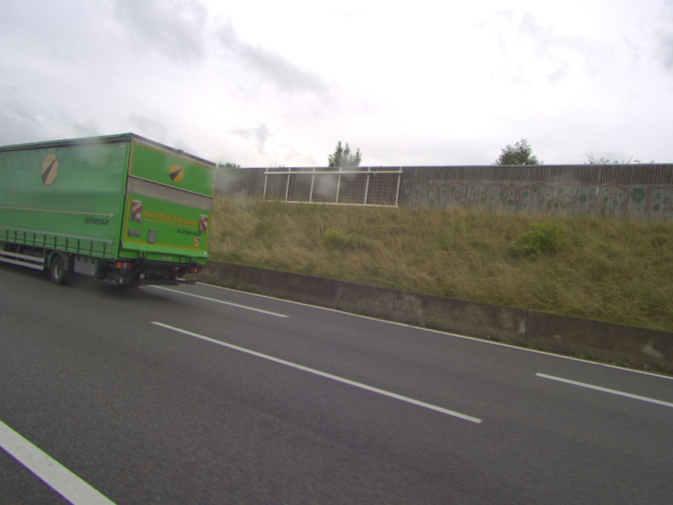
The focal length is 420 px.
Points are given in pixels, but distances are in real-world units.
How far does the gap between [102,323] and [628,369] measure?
11.1 meters

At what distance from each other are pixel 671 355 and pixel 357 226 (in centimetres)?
1408

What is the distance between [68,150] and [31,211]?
7.41 feet

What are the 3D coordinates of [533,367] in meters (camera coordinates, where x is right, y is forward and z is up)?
(3.94, 8.17, -2.22)

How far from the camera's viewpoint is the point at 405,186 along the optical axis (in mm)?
24049

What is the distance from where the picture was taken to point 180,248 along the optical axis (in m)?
10.00

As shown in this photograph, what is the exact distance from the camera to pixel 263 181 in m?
30.1

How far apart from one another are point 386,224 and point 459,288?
21.8 feet

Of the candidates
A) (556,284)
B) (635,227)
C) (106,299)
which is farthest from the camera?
(635,227)

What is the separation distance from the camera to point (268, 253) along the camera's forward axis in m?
20.5

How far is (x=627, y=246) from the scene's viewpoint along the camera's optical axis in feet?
51.4

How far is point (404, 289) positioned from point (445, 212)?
6.57 m

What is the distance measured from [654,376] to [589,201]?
12161mm

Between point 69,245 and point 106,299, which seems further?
point 69,245

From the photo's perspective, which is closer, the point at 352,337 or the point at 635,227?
the point at 352,337

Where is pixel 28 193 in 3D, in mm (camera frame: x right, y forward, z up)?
(-8891, 12218, 1629)

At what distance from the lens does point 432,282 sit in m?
16.2

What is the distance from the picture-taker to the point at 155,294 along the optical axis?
1170 centimetres

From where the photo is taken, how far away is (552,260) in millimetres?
15988

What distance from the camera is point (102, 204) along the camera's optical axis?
1014 centimetres

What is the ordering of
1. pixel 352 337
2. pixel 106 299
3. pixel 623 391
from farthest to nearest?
1. pixel 106 299
2. pixel 352 337
3. pixel 623 391

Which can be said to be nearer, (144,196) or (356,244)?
(144,196)

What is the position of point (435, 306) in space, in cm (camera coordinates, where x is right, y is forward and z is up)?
(308, 1274, -160)
